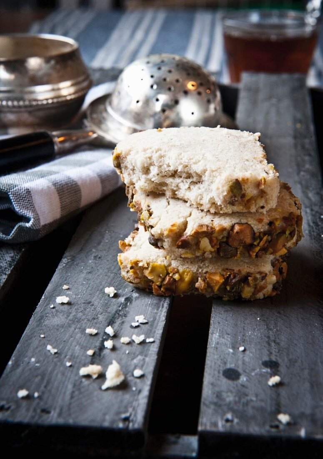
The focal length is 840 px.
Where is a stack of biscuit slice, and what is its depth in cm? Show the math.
Location: (205, 213)
Edges: (123, 140), (281, 282)
Apparent span = sqrt((281 - 123)^2 + (282 - 140)^2) = 212 px
Physical span ≈ 7.5 cm
Depth = focal length * physical span / apparent span = 840 * 7.5 / 212 = 29.7 cm
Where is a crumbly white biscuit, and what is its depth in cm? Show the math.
Location: (220, 226)
Edges: (139, 220), (301, 232)
Apparent span = sqrt((301 - 139)^2 + (232 - 220)^2) = 162 px
Physical span ≈ 5.7 cm
Depth = focal length * physical span / apparent span = 840 * 5.7 / 162 = 29.6 cm
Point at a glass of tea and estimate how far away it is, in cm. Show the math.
Location: (269, 41)
Edges: (225, 44), (316, 38)
Apparent span = sqrt((316 - 225)^2 + (44 - 38)^2) = 91 px
Physical span ≈ 6.2 cm
Depth = focal length * physical span / apparent span = 840 * 6.2 / 91 = 57.2 cm
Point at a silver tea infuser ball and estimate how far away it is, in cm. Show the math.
Location: (159, 98)
Edges: (88, 112), (216, 87)
Apparent span = sqrt((216 - 88)^2 + (112 - 87)^2) = 130 px
Physical span ≈ 6.4 cm
Depth = focal length * physical span / apparent span = 840 * 6.4 / 130 = 41.4 cm
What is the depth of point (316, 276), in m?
0.314
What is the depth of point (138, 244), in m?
0.312
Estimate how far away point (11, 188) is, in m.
0.344
